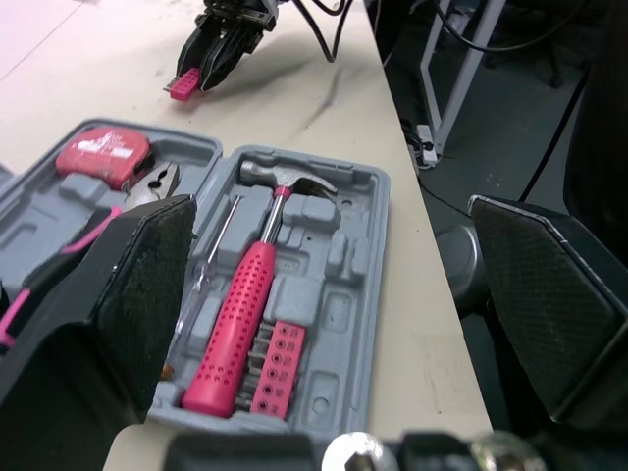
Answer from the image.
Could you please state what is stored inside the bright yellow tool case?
The open tool case is grey rather than bright yellow, and it holds a hammer, pliers and other tools.
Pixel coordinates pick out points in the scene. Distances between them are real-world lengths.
How much is the distance from the point at (426, 296) to the point at (368, 72)? A rough figure will do. Say it as you would aloud.
three hundred ten millimetres
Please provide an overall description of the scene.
An open case containing a hammer, pliers and other tools lies on a pale tabletop, between the dark fingers of a gripper. Another black gripper near the far side of the table is positioned at a small pink object. Cables and a metal frame are visible over the dark floor to the right.
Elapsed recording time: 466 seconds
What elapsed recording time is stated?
466 seconds
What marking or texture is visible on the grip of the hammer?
Rows of small dark dots
